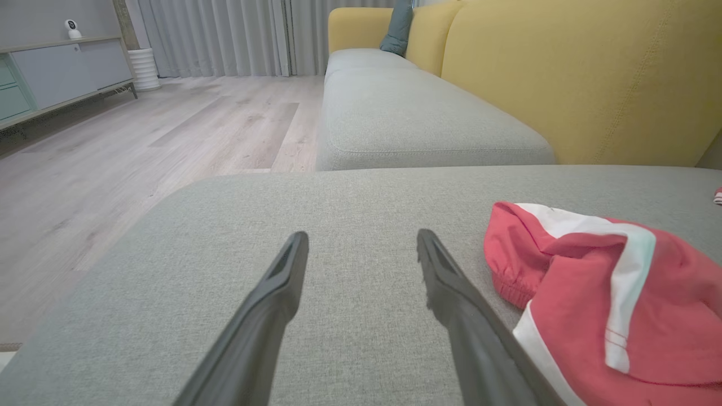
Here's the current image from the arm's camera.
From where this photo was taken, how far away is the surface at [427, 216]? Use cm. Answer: around 31 cm
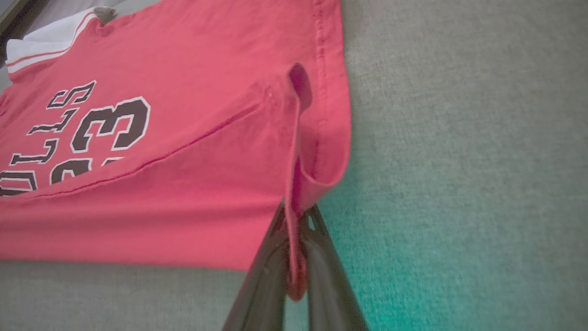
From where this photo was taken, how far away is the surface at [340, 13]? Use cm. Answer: around 15 cm
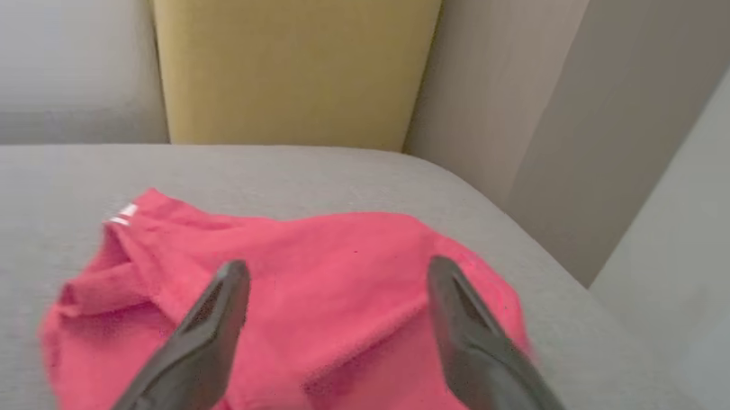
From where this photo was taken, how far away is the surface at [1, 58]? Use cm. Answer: around 51 cm
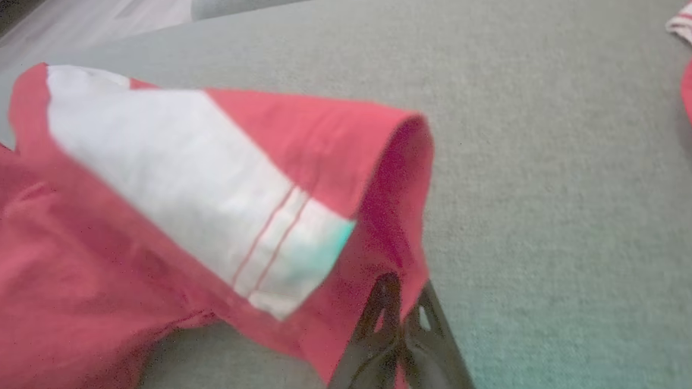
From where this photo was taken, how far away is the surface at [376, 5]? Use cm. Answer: around 32 cm
